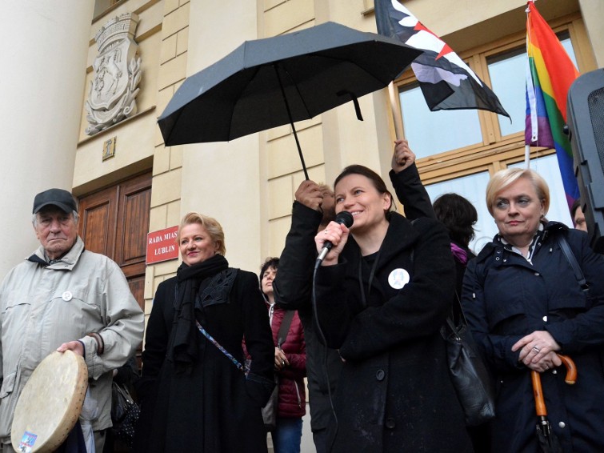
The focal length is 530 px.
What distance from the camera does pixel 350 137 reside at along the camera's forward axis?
17.4 ft

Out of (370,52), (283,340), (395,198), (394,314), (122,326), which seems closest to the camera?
(394,314)

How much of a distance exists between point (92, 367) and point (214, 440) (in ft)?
2.32

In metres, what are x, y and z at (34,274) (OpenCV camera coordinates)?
(-1.51, 0.27, 3.01)

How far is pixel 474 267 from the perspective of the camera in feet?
8.48

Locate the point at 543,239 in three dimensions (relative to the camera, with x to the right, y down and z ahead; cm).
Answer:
(111, 6, 246)

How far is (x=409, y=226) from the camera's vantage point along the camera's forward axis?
2138 mm

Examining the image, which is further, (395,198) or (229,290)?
(395,198)

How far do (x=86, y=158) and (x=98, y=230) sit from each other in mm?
1157

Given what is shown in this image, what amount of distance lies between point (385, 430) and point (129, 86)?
23.1 feet

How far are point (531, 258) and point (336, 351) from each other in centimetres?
104

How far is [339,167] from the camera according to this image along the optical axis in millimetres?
5306

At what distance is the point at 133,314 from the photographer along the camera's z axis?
9.76 feet

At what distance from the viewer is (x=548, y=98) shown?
3873mm

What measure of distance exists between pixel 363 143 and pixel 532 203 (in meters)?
2.78

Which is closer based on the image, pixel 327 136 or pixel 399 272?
pixel 399 272

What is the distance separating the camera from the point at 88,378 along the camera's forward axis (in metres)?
2.60

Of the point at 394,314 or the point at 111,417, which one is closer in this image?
the point at 394,314

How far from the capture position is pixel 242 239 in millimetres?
5354

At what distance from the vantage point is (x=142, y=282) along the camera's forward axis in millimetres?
6699

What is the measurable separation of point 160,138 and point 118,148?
1.05 metres

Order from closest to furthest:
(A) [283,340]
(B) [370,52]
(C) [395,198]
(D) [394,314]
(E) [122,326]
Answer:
(D) [394,314]
(B) [370,52]
(E) [122,326]
(A) [283,340]
(C) [395,198]

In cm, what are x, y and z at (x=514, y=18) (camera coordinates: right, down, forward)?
(192, -187, 483)
